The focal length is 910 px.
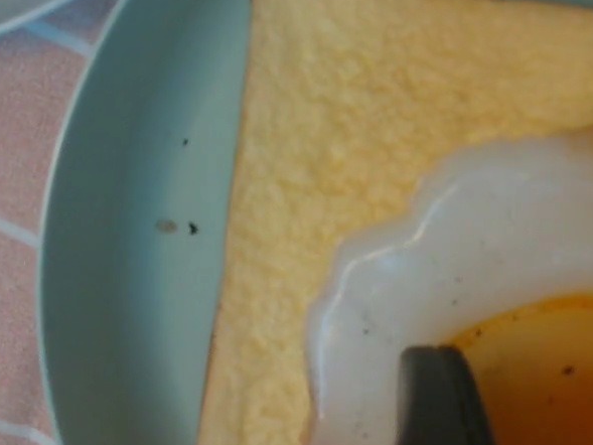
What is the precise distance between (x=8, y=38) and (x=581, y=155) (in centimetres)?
12.3

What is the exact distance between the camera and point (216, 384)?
0.170 m

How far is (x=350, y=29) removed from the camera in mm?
151

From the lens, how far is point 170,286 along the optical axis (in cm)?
18.7

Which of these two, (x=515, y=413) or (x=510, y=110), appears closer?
(x=515, y=413)

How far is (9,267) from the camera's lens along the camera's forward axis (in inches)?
7.70

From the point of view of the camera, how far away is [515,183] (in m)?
0.117

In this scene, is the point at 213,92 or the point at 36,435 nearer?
the point at 213,92

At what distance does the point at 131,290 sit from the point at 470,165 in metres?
0.090

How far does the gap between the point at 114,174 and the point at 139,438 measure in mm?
53

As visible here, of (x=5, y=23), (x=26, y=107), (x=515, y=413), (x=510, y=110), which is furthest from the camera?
(x=26, y=107)

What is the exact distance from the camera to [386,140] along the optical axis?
0.151m

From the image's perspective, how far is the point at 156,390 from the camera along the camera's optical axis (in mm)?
188

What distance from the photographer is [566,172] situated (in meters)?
0.116

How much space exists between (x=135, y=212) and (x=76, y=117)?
2.5cm

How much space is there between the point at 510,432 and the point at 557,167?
34mm

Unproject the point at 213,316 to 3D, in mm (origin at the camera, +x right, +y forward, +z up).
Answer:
(-16, 172, -18)

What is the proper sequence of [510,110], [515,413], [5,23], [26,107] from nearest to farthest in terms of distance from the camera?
[515,413] → [510,110] → [5,23] → [26,107]

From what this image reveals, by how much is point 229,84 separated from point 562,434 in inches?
3.74

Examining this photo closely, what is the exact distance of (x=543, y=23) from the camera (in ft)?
0.478

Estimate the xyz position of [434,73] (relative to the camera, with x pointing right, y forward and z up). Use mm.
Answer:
(23, 149, 24)

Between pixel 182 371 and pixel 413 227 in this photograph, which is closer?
pixel 413 227

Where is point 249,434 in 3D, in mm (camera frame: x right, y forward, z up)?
(-9, 167, -39)
